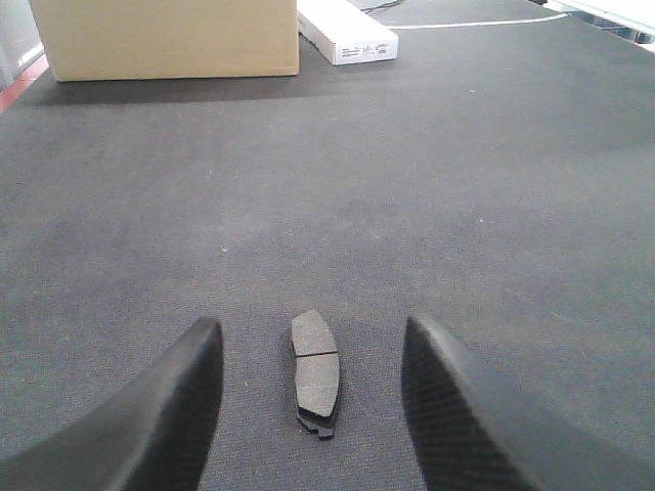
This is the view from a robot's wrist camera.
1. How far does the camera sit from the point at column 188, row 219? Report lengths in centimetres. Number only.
56.6
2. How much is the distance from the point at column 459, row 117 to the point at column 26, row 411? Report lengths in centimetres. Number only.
68.8
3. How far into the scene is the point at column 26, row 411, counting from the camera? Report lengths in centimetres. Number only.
36.2
